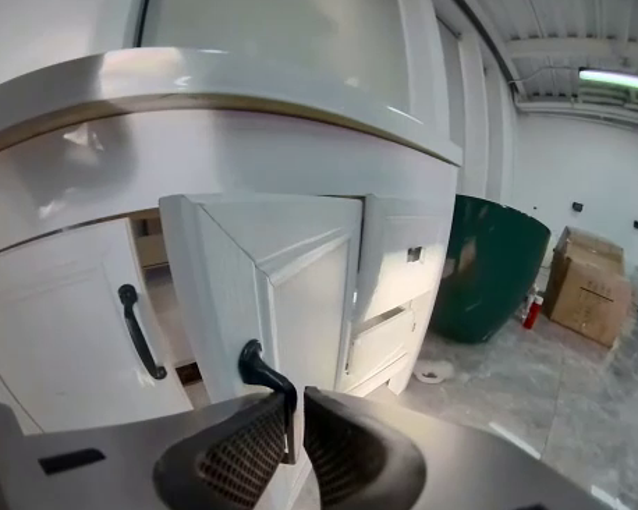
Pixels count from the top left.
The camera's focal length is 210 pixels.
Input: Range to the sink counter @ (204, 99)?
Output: 0.153 m
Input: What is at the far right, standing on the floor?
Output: a brown cardboard box
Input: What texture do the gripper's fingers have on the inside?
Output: They have a dark, grid-like textured surface.
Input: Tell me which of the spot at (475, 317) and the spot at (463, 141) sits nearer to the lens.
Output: the spot at (475, 317)
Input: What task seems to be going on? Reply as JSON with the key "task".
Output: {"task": "opening or closing a cabinet door by its handle"}
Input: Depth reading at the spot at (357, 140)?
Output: 0.277 m
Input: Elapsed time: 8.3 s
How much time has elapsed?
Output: 8.3 s
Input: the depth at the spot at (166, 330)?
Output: 0.184 m
